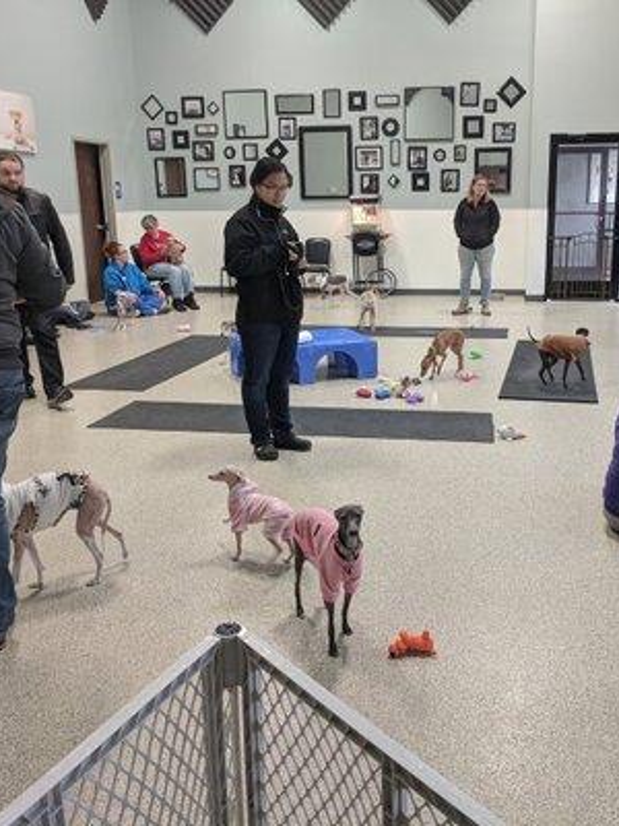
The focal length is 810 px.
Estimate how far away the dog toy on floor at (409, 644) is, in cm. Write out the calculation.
Opposite edges: (388, 645), (434, 643)
True span ≈ 14.1 cm
Apparent span = √((434 - 388)² + (645 - 643)²) = 46 px
Depth = focal length × true span / apparent span = 810 × 14.1 / 46 = 248.3 cm
